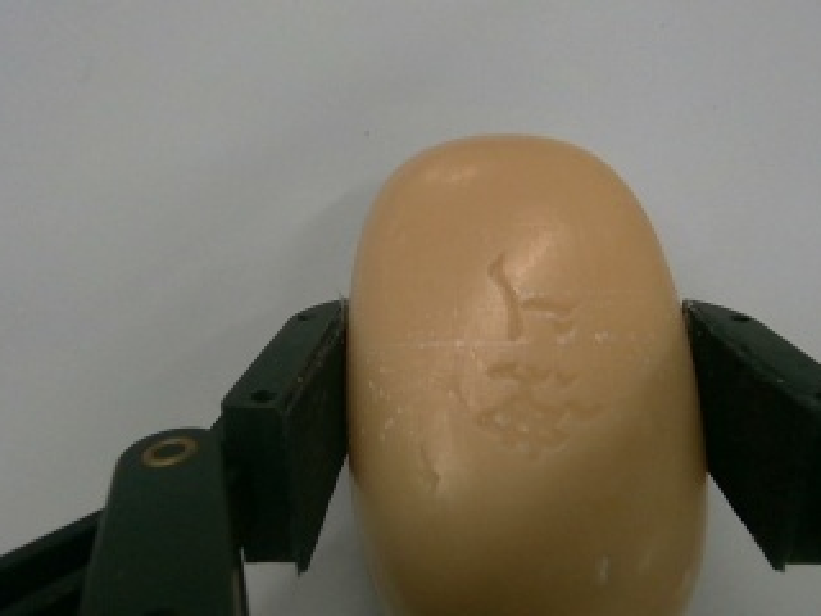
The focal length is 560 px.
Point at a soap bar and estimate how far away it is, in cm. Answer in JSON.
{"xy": [527, 429], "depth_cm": 7.8}
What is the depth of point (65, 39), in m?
0.154
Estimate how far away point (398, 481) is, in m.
0.078
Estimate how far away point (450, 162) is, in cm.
9.8
